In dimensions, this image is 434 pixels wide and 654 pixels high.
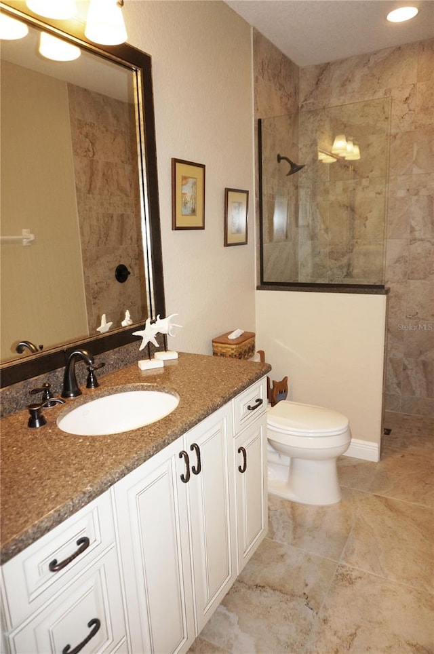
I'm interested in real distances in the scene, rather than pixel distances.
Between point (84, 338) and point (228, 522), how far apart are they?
2.86 feet

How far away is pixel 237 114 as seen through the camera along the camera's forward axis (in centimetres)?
251

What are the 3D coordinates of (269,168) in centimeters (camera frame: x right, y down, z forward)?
(35, -105, 286)

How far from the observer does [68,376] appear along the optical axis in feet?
4.78

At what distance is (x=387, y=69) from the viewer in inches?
119

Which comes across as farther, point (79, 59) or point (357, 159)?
point (357, 159)

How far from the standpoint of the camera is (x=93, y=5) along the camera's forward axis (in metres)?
1.39

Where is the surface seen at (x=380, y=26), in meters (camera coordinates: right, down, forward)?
(1.01, -1.85, 2.65)

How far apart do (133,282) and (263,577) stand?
1383mm

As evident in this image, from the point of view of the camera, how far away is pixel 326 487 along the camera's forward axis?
91.5 inches

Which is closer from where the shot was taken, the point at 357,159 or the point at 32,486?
the point at 32,486

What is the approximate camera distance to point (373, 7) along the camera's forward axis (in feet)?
7.93

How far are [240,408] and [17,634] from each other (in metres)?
0.95

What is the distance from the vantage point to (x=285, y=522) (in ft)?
7.24

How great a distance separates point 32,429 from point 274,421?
1377mm

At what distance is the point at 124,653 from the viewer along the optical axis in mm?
1108

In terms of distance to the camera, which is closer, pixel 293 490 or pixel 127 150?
pixel 127 150

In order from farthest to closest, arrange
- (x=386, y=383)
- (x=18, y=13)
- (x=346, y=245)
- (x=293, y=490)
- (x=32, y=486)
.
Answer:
(x=386, y=383)
(x=346, y=245)
(x=293, y=490)
(x=18, y=13)
(x=32, y=486)

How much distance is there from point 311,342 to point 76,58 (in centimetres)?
205

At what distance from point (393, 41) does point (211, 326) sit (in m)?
2.30

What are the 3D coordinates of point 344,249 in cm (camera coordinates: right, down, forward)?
(84, -51, 285)

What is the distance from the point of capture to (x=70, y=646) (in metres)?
0.96

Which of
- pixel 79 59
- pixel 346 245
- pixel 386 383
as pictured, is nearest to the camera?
pixel 79 59
